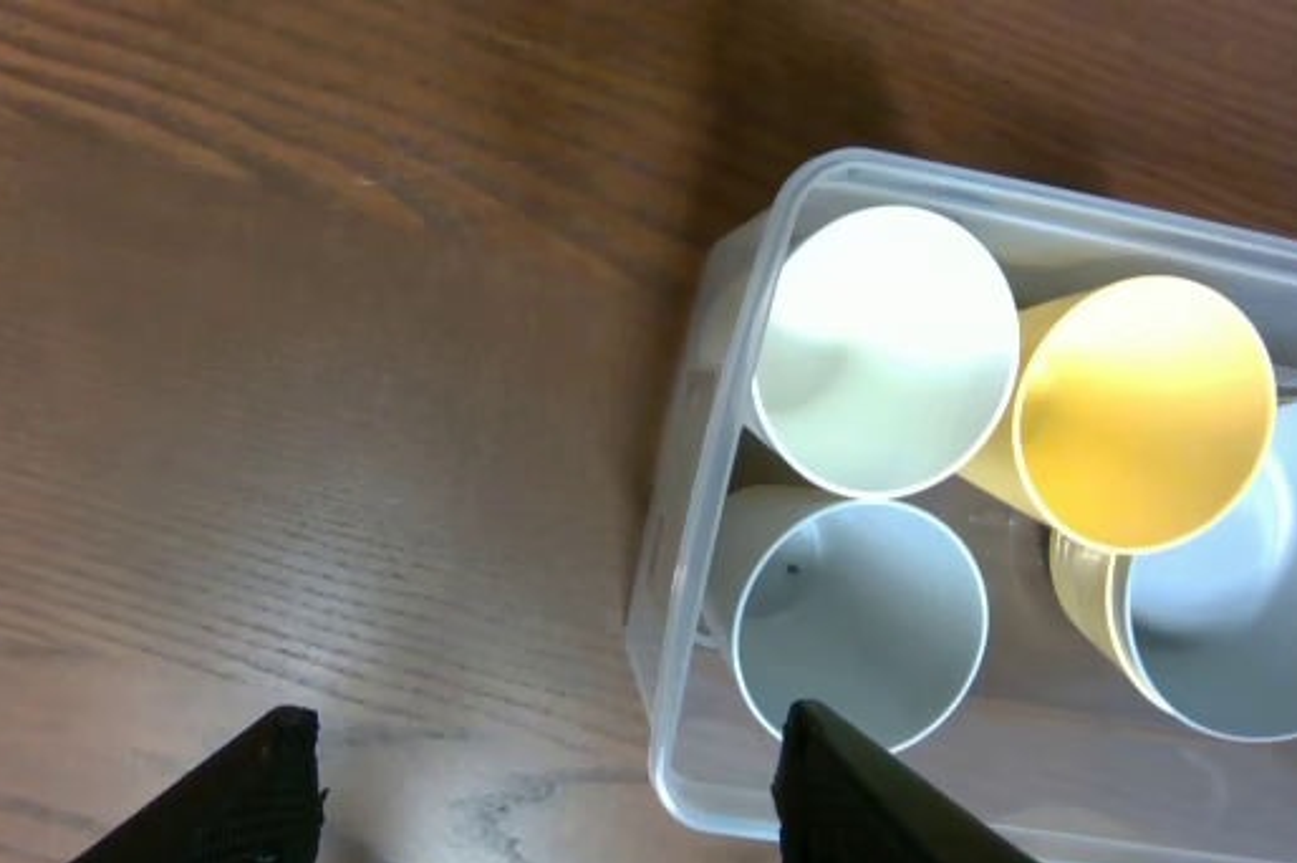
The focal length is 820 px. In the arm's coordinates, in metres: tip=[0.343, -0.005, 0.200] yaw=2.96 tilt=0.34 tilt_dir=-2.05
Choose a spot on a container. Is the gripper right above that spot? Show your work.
Container: pixel (1162, 808)
Where the gripper would land: (468, 471)
Offset right in the image ~ 0.303 m
Offset up in the image ~ -0.149 m
Image right, in the arm's axes = (cos(yaw), sin(yaw)) = (cos(2.96), sin(2.96)) = (-0.984, 0.181)
Image up, in the arm's axes = (-sin(yaw), cos(yaw)) = (-0.181, -0.984)
Move = offset right * image right + offset up * image up = 0.303 * (-0.984, 0.181) + (-0.149) * (-0.181, -0.984) = (-0.271, 0.201) m
Target = tip + move = (0.343, -0.005) + (-0.271, 0.201) = (0.072, 0.196) m
Length of the move = sqrt((-0.271)**2 + 0.201**2) = 0.337 m
Lined up (within 0.02 m)? 0.337 >= 0.02, so no
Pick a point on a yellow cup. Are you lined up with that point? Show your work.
Yellow cup: pixel (1121, 455)
Where the gripper would land: (468, 471)
Offset right in the image ~ 0.201 m
Offset up in the image ~ 0.015 m
Image right, in the arm's axes = (cos(yaw), sin(yaw)) = (cos(2.96), sin(2.96)) = (-0.984, 0.181)
Image up, in the arm's axes = (-sin(yaw), cos(yaw)) = (-0.181, -0.984)
Move = offset right * image right + offset up * image up = 0.201 * (-0.984, 0.181) + 0.015 * (-0.181, -0.984) = (-0.200, 0.022) m
Target = tip + move = (0.343, -0.005) + (-0.200, 0.022) = (0.143, 0.017) m
Length of the move = sqrt((-0.200)**2 + 0.022**2) = 0.201 m
Lined up (within 0.02 m)? 0.201 >= 0.02, so no
